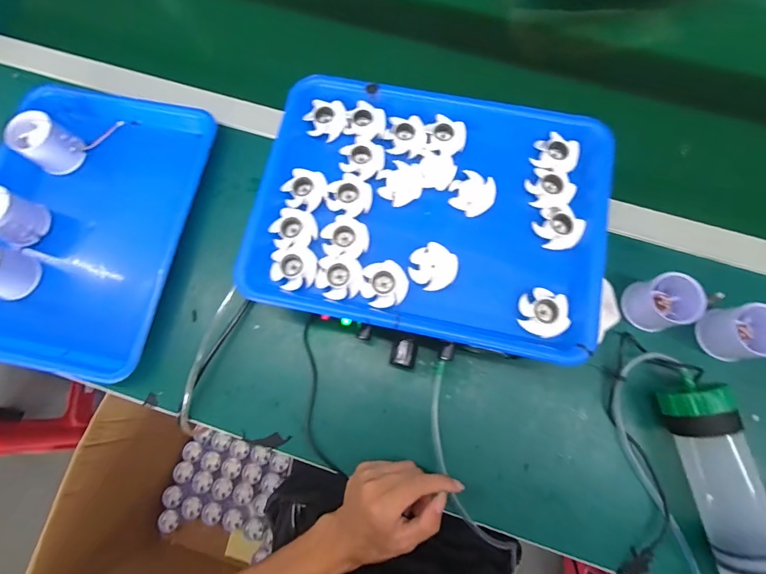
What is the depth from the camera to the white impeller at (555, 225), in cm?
37.7
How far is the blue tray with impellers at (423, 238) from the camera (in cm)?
38.8
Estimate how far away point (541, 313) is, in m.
0.353
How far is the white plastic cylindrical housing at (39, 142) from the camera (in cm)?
47.4
